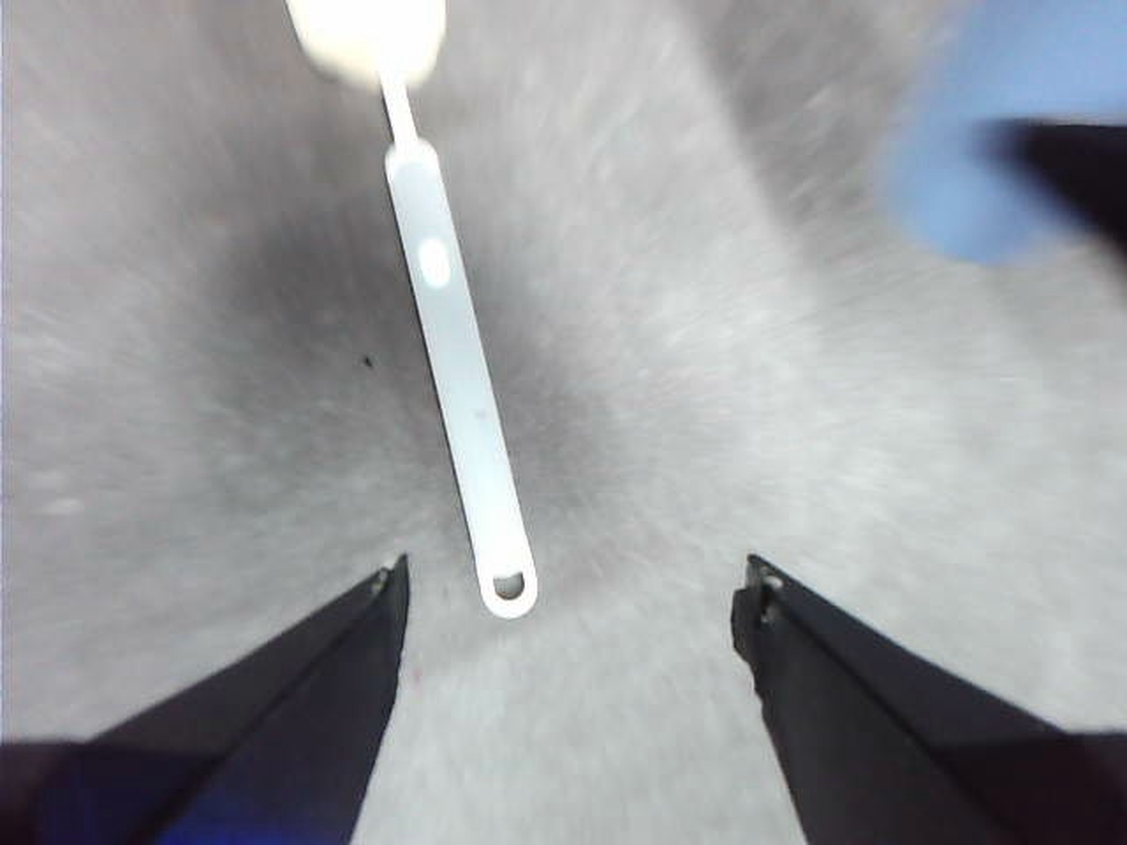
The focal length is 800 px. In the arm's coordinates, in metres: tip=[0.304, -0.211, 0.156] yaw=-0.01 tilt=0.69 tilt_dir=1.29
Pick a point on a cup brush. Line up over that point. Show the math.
Cup brush: pixel (455, 361)
Spot straight below the gripper: (482, 629)
Offset right in the image ≈ -0.014 m
Offset up in the image ≈ 0.095 m
Image right, in the arm's axes = (cos(yaw), sin(yaw)) = (cos(-0.01), sin(-0.01)) = (1.000, -0.010)
Image up, in the arm's axes = (-sin(yaw), cos(yaw)) = (0.010, 1.000)
Move = offset right * image right + offset up * image up = -0.014 * (1.000, -0.010) + 0.095 * (0.010, 1.000) = (-0.013, 0.095) m
Goal = tip + move = (0.304, -0.211) + (-0.013, 0.095) = (0.291, -0.116) m
Length of the move = sqrt((-0.013)^2 + 0.095^2) = 0.096 m
Lined up to begin with (within 0.02 m)? 0.096 >= 0.02, so no
